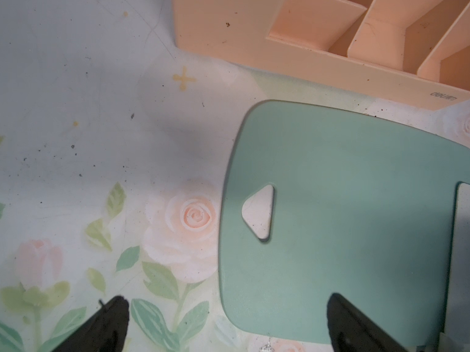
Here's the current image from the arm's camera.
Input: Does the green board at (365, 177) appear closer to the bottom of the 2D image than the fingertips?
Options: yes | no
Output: no
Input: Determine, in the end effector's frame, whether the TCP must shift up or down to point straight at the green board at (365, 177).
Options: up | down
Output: down
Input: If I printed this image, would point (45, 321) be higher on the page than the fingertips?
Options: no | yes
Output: no
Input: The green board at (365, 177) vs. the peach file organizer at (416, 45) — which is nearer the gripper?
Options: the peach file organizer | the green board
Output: the green board
